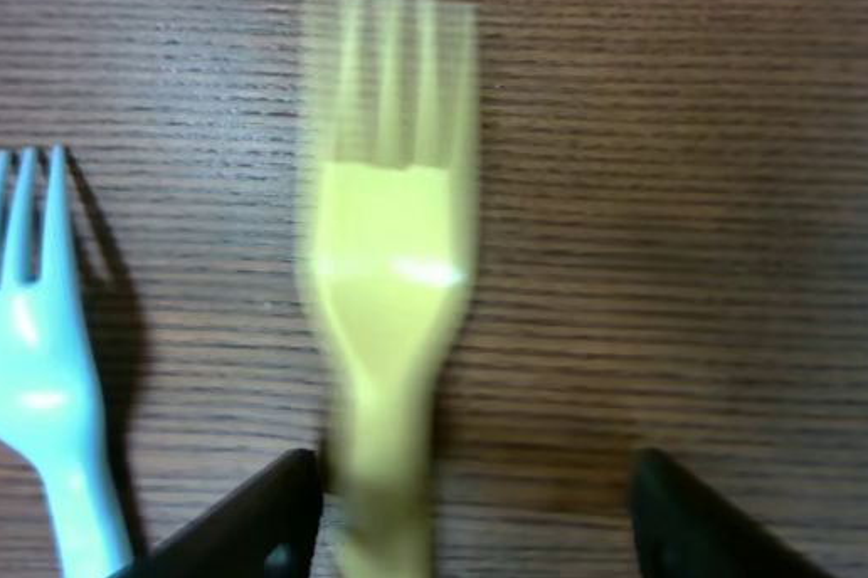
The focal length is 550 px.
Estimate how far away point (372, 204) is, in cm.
9.1
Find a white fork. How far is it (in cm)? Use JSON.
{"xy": [21, 373], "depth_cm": 9.0}
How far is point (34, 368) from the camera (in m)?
0.090
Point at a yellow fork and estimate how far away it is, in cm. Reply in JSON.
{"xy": [391, 42], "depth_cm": 9.0}
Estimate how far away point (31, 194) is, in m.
0.093
